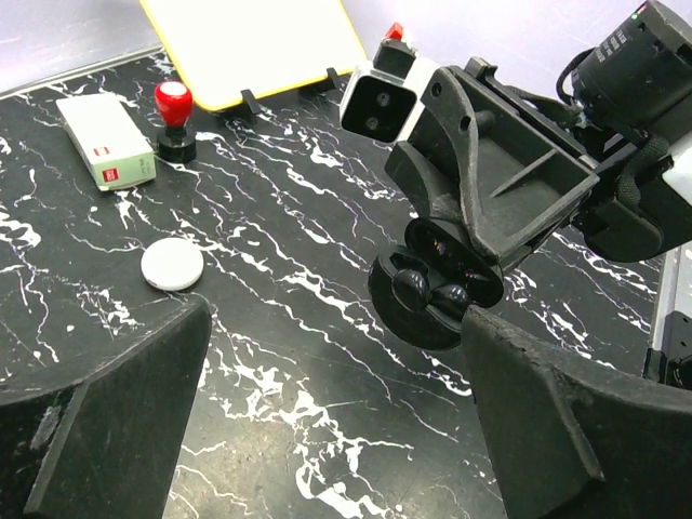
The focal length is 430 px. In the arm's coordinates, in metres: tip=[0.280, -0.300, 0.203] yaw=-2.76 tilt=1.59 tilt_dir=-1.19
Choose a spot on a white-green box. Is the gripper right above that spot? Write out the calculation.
White-green box: pixel (109, 141)
Spot straight below the gripper: (269, 467)
Offset right in the picture ≈ -0.184 m
Offset up in the picture ≈ 0.260 m
Picture right, in the arm's axes = (cos(yaw), sin(yaw)) = (cos(-2.76), sin(-2.76)) = (-0.928, -0.372)
Picture up, in the arm's axes = (-sin(yaw), cos(yaw)) = (0.372, -0.928)
Move = offset right · picture right + offset up · picture up = -0.184 · (-0.928, -0.372) + 0.260 · (0.372, -0.928) = (0.267, -0.173) m
Target = tip + move = (0.280, -0.300) + (0.267, -0.173) = (0.547, -0.473) m
Length of the move = √(0.267² + (-0.173)²) = 0.318 m
Lined up (within 0.02 m)? 0.318 ≥ 0.02, so no
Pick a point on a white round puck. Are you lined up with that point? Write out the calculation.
White round puck: pixel (171, 262)
Spot straight below the gripper: (269, 467)
Offset right in the picture ≈ -0.101 m
Offset up in the picture ≈ 0.148 m
Picture right, in the arm's axes = (cos(yaw), sin(yaw)) = (cos(-2.76), sin(-2.76)) = (-0.928, -0.372)
Picture up, in the arm's axes = (-sin(yaw), cos(yaw)) = (0.372, -0.928)
Move = offset right · picture right + offset up · picture up = -0.101 · (-0.928, -0.372) + 0.148 · (0.372, -0.928) = (0.149, -0.100) m
Target = tip + move = (0.280, -0.300) + (0.149, -0.100) = (0.429, -0.400) m
Length of the move = √(0.149² + (-0.100)²) = 0.179 m
Lined up (within 0.02 m)? 0.179 ≥ 0.02, so no
